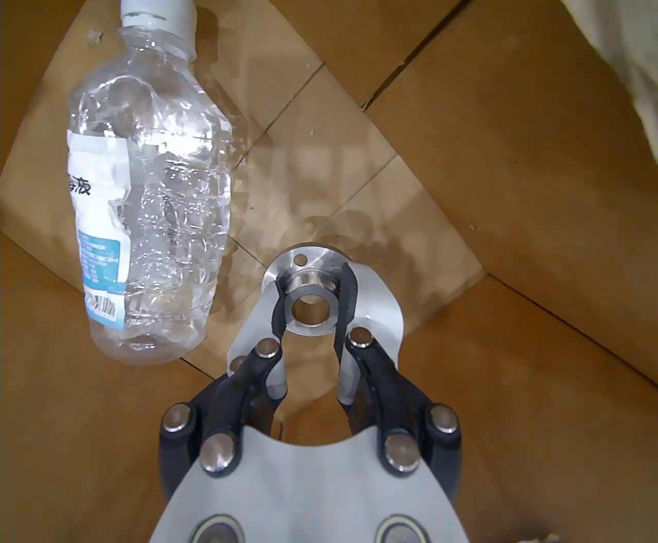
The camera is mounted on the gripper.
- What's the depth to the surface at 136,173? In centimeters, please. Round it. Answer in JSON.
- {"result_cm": 11}
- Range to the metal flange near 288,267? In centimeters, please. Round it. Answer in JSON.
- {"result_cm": 12}
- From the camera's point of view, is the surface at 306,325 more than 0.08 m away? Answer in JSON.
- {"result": true}
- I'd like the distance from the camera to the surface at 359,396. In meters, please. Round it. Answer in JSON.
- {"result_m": 0.08}
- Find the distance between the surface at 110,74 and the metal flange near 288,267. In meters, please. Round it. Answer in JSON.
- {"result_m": 0.11}
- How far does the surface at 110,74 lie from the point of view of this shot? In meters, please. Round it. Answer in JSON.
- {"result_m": 0.09}
